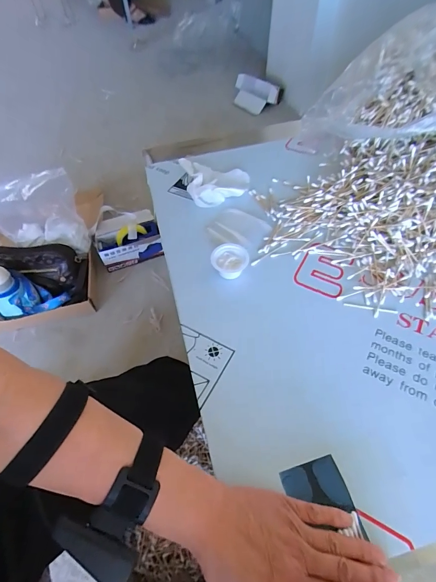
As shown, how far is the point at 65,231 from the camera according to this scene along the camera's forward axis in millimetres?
971

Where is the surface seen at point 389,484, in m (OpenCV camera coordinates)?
(0.173, 0.196, 0.320)

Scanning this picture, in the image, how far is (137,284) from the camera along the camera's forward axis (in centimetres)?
102.3

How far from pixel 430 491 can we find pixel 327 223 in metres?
0.368

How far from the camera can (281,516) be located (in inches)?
11.17

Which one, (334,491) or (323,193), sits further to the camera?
(323,193)

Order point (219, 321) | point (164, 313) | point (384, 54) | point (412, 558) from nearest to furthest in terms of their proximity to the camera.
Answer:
point (412, 558) < point (219, 321) < point (384, 54) < point (164, 313)

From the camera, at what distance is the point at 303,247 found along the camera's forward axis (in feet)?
1.618

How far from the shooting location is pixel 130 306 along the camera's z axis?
0.988m

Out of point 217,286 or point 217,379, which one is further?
point 217,286

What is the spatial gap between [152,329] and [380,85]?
2.556 ft

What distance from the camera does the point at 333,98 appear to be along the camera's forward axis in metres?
0.536

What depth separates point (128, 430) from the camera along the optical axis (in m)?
0.274

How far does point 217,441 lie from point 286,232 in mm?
324

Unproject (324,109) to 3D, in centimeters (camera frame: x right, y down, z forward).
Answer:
(18.4, -31.2, 54.5)

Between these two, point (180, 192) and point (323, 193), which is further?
point (180, 192)

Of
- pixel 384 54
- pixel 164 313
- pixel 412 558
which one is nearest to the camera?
pixel 412 558

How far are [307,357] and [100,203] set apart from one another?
1204 mm

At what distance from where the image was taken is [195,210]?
22.26 inches

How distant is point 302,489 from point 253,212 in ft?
1.329

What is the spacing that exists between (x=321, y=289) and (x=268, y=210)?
17.7cm

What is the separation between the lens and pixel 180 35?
2.051 m

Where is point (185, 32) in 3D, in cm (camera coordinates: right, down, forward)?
(-20.5, -162.2, 198.9)
